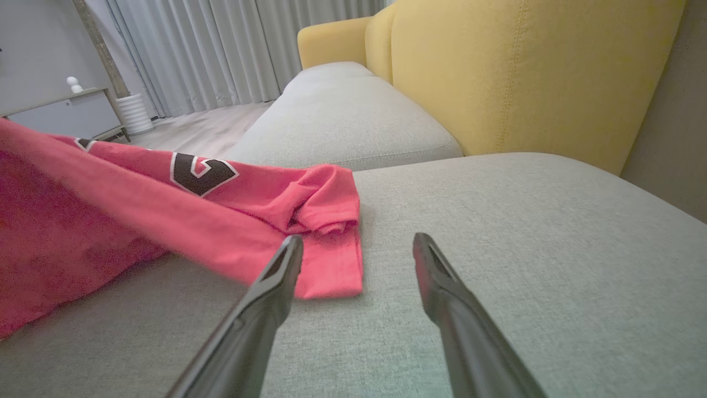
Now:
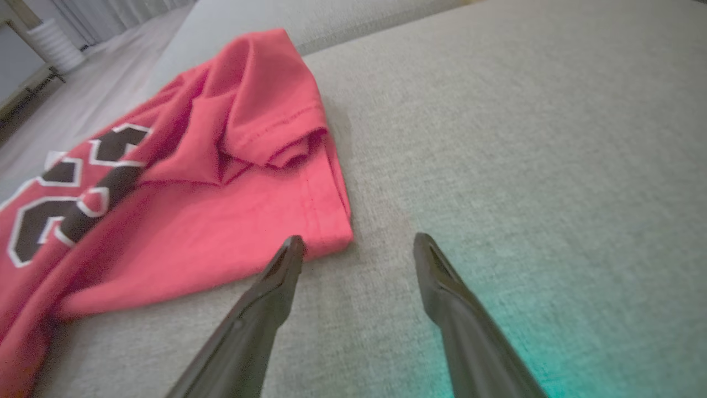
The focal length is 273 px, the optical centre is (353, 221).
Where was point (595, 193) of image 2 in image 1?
[498, 290]
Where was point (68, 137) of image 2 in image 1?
hidden
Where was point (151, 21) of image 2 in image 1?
[216, 110]
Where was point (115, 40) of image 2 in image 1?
[182, 118]
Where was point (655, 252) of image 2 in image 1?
[523, 326]
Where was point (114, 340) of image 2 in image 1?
[197, 332]
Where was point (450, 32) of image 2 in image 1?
[438, 178]
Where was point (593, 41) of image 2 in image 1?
[526, 199]
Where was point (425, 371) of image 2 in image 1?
[383, 370]
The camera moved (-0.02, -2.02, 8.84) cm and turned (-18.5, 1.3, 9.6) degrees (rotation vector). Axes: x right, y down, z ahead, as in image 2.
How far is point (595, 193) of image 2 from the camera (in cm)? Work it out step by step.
Match in image 1: (498, 290)
Lens distortion: small
Corrected for the turn = (498, 290) rotated by (18.5, -1.3, -9.6) degrees = (490, 177)
Disparity in x = 490 - 595 = -105 px
Pixels from centre = 490 - 353 = 137 px
Depth = (focal length * move right - pixels from centre * move ahead) / disparity = (273 * (-0.02) - 137 * 8.84) / (-105) = (-5.46 - 1211.08) / (-105) = -1216.54 / (-105) = 11.6 cm
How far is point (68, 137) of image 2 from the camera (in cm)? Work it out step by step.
Match in image 1: hidden, so can't triangulate
Estimated depth ~ 132.5 cm
